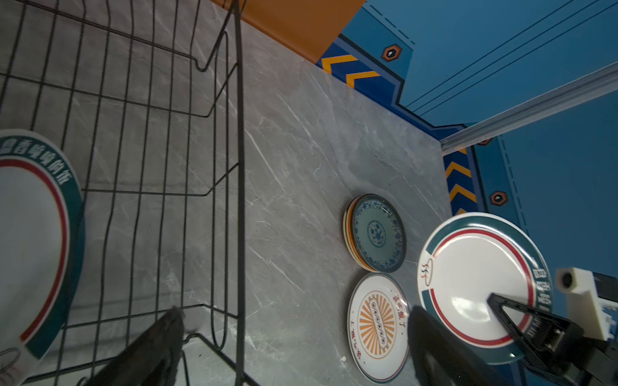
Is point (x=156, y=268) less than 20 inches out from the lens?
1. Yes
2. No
1
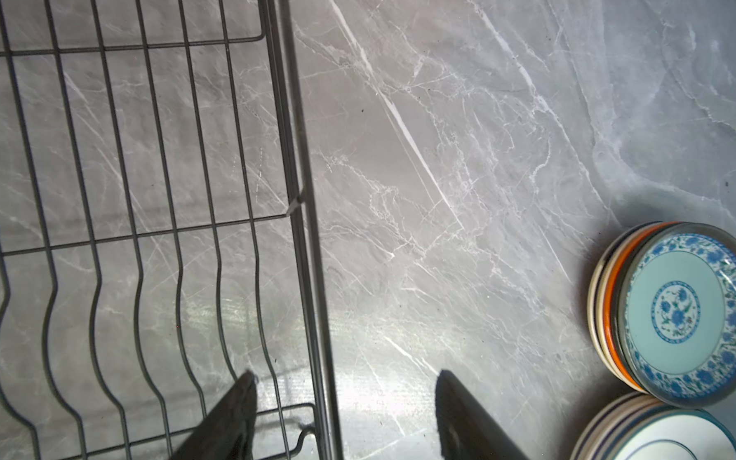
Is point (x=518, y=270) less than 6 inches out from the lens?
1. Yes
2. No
2
